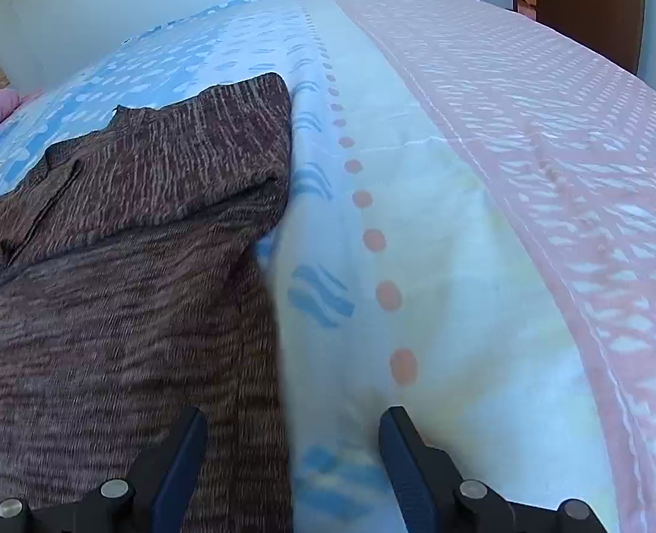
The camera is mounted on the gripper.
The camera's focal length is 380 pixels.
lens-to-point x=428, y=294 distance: 0.150 m
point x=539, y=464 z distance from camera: 0.099 m
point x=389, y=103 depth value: 0.277 m
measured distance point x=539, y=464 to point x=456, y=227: 0.112 m
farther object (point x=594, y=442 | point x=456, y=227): point x=456, y=227
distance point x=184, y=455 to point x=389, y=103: 0.278 m
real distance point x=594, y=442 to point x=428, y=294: 0.091 m
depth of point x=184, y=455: 0.079 m
